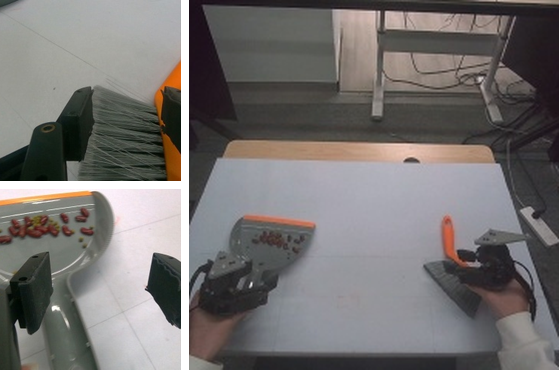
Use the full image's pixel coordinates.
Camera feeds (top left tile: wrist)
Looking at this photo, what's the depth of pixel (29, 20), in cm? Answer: The camera is 27.9cm from pixel (29, 20).
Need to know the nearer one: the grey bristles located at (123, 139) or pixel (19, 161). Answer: Pixel (19, 161) is closer.
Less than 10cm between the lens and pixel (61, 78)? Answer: No
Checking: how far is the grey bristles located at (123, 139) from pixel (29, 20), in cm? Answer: Roughly 24.5cm.
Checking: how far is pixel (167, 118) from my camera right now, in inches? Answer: Maybe 3.3in.
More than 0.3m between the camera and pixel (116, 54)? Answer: No
